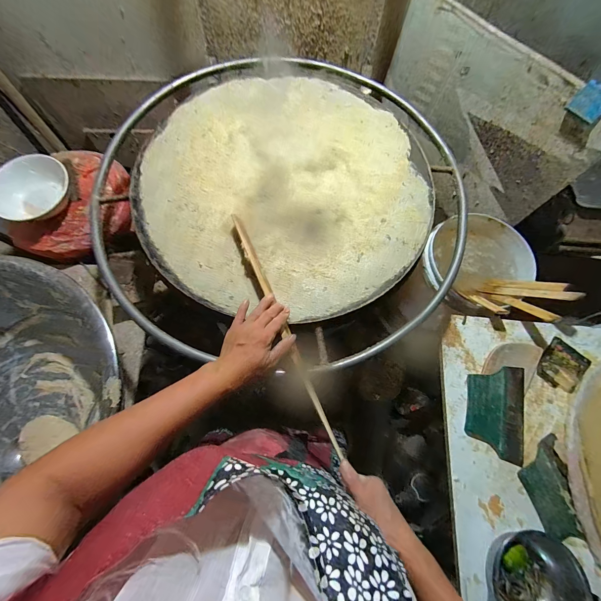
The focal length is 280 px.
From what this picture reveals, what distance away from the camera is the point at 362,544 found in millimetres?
212

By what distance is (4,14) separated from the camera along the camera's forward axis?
78.8 cm

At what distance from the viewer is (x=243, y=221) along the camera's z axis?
56.5 cm

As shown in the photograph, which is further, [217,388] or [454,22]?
[454,22]

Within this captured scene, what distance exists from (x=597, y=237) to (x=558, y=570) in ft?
3.559

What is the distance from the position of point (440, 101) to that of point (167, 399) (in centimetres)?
101.7

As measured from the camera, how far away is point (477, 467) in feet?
1.988

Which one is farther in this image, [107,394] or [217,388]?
[107,394]

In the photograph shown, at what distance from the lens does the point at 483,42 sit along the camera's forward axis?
0.685 metres

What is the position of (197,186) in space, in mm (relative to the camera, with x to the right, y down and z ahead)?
(-215, -239, 596)

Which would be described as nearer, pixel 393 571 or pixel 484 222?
pixel 393 571

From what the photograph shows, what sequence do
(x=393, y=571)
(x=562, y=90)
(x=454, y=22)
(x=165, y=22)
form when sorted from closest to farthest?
(x=393, y=571) → (x=562, y=90) → (x=454, y=22) → (x=165, y=22)

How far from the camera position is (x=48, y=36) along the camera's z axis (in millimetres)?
859

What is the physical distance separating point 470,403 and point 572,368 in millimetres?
277

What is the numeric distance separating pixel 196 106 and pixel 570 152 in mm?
898

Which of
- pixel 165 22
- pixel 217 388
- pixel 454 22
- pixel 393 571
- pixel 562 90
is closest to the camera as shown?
pixel 393 571

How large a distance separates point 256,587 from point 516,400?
69.1cm

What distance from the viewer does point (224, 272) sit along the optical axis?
0.544 m

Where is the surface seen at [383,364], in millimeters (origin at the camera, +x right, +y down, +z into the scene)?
(319, 247, 1098)

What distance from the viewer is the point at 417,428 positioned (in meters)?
1.219

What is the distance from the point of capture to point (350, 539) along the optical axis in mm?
213

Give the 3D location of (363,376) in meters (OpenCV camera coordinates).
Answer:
(0.241, 0.293, 1.092)

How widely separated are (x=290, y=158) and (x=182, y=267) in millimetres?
335
